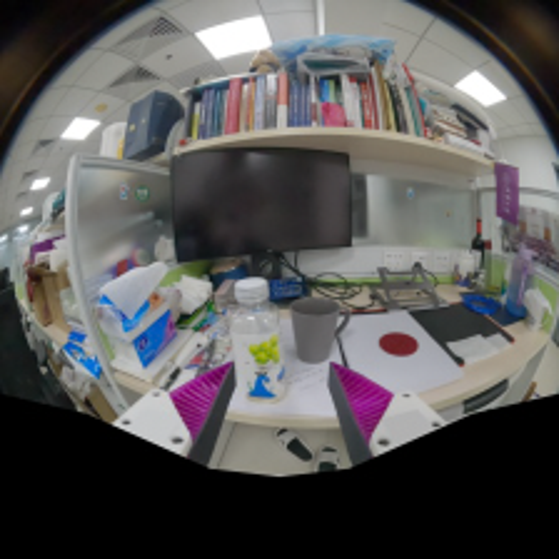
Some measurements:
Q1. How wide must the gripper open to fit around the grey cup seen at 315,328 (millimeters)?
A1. Approximately 84mm

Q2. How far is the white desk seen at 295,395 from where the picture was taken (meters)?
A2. Approximately 0.30m

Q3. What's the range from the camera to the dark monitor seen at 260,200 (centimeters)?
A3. Approximately 58cm

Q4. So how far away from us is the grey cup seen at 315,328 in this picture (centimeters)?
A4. Approximately 34cm

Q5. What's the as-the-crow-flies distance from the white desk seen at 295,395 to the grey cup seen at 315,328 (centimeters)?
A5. Approximately 11cm

